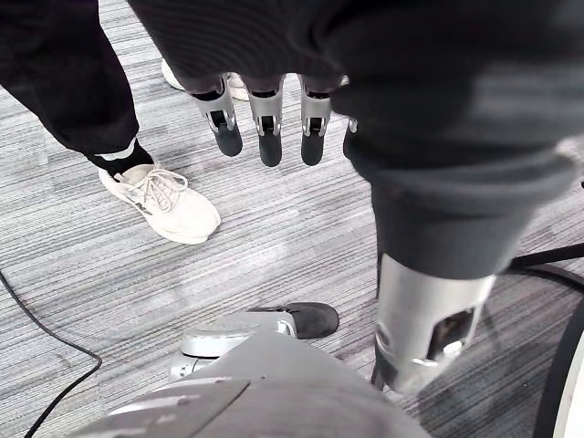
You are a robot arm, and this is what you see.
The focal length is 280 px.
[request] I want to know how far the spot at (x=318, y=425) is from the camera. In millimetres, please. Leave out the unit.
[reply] 98
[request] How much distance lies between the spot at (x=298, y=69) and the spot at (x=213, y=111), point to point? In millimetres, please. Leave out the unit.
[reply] 78
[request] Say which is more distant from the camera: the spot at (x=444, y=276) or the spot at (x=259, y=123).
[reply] spot at (x=259, y=123)
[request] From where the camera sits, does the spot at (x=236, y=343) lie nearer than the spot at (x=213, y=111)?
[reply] no
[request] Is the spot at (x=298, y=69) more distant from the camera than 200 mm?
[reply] no
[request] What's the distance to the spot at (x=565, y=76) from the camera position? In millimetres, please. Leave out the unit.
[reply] 43
